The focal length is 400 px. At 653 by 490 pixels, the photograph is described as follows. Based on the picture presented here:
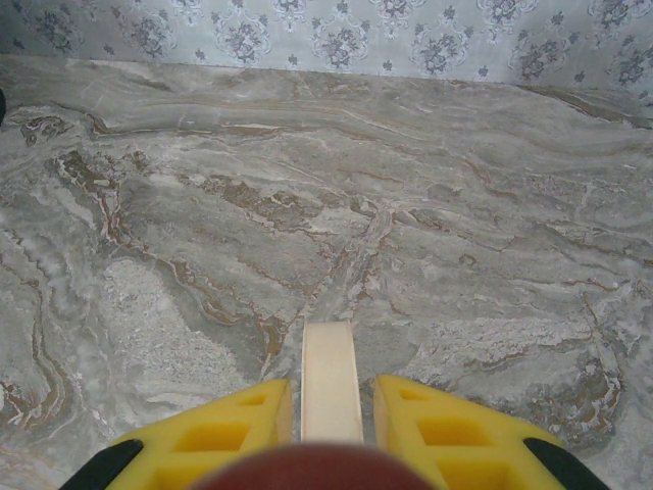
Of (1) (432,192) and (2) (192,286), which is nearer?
(2) (192,286)

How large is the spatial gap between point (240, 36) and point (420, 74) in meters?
0.222

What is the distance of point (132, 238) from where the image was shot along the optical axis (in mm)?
354

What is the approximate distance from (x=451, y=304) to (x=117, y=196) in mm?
322

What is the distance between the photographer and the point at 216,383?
0.285 m

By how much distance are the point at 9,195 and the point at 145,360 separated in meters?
0.233

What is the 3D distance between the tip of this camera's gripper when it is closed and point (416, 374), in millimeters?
215

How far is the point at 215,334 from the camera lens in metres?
0.305

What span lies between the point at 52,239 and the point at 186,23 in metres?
0.287

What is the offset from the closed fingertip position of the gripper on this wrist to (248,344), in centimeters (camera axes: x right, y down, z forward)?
(-6.1, 4.0, 20.8)

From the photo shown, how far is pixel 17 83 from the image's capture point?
1.564ft

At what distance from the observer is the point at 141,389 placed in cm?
28.2

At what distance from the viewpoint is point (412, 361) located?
0.296 m

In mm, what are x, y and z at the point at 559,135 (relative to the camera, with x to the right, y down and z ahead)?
(258, -122, 439)

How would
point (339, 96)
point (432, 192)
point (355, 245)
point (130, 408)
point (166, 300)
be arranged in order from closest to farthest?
point (130, 408), point (166, 300), point (355, 245), point (432, 192), point (339, 96)

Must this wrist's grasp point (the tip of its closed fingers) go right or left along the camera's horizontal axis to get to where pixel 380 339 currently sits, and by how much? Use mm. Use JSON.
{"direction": "right", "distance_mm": 39}

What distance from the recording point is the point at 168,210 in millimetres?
372

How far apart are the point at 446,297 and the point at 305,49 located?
339 millimetres

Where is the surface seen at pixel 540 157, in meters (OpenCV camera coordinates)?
(0.224, -0.093, 0.418)

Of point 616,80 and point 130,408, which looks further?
point 616,80

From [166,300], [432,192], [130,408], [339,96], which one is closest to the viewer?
[130,408]

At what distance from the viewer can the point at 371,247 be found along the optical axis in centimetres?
35.2

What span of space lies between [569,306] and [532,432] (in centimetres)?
30.8

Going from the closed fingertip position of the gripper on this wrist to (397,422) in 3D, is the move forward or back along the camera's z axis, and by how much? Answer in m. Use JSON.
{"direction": "back", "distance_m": 0.027}

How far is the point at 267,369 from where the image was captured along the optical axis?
0.956ft

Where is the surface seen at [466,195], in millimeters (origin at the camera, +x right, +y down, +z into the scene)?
(135, -49, 388)

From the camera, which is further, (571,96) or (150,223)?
(571,96)
